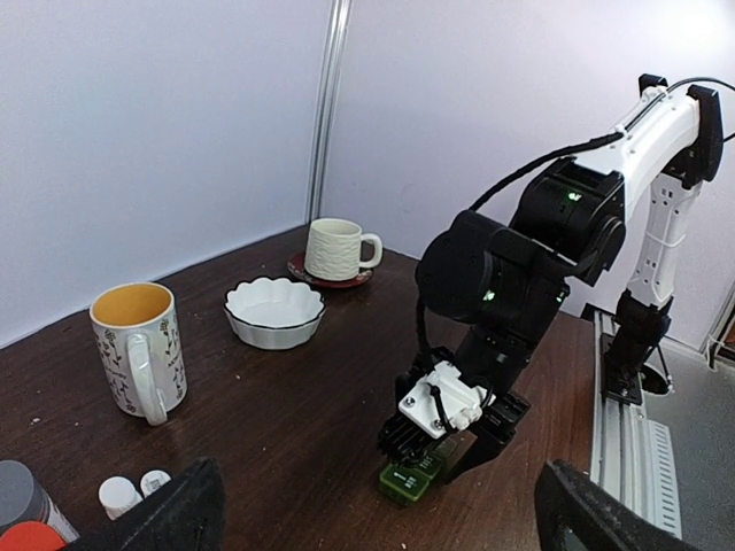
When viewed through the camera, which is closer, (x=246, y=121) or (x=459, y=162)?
(x=246, y=121)

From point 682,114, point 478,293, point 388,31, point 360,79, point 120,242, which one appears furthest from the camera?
point 360,79

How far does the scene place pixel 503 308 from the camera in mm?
242

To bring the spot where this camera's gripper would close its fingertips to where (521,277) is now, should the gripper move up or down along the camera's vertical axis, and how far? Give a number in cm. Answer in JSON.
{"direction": "up", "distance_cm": 6.0}

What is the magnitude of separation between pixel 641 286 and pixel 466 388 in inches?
14.53

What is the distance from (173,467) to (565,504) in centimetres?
34.5

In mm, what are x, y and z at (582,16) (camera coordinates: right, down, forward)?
(400, -529, 556)

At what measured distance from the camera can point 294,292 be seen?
570mm

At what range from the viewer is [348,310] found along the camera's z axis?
1.989 feet

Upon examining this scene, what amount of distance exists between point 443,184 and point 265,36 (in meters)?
0.498

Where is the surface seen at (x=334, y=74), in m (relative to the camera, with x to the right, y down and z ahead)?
(-0.106, -0.522, 0.847)

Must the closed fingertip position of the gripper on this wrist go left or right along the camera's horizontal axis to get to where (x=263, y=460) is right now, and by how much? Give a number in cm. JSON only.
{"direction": "left", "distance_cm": 11.0}

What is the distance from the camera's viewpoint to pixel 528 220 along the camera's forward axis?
0.286 meters

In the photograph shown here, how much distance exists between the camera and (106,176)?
18.76 inches

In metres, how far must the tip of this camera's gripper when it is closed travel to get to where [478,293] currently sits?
0.152

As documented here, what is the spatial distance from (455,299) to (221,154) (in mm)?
616

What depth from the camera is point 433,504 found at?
31.6 cm

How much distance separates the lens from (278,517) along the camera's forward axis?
282 millimetres

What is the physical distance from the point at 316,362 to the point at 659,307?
0.487 m

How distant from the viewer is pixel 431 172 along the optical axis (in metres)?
0.831

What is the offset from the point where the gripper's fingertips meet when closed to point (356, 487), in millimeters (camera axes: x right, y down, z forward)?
(-21, 131, 231)

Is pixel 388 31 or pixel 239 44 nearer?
pixel 239 44

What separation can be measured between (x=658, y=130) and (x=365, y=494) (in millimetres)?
428

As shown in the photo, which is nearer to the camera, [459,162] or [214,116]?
[214,116]

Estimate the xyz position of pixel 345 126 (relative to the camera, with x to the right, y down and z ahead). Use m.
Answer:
(-0.081, -0.395, 0.897)

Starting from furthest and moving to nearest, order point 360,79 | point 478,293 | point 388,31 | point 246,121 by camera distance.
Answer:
point 360,79 → point 388,31 → point 246,121 → point 478,293

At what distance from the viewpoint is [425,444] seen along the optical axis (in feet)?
0.796
